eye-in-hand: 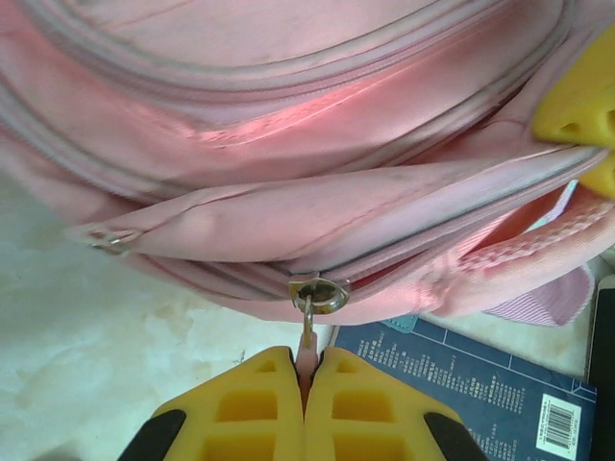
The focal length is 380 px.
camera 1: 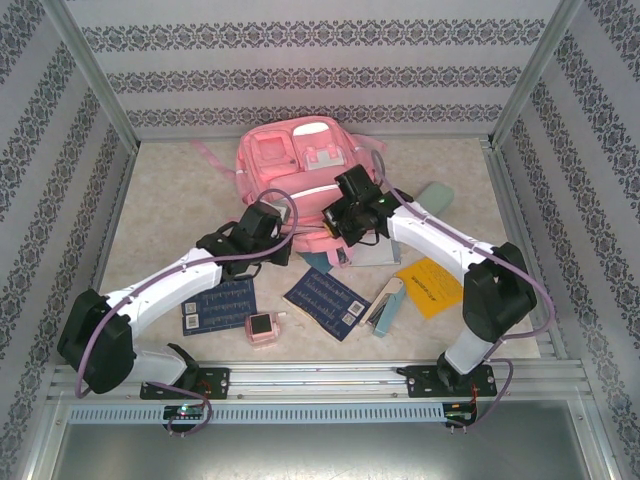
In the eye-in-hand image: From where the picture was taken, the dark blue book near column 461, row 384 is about 0.232 m away.
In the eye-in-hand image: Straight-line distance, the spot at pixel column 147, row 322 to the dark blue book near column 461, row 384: 0.190 m.
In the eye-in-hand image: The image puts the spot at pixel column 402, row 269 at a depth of 0.108 m.
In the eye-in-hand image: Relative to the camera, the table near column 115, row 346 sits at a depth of 0.200 m.
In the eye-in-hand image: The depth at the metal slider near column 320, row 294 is 0.099 m.
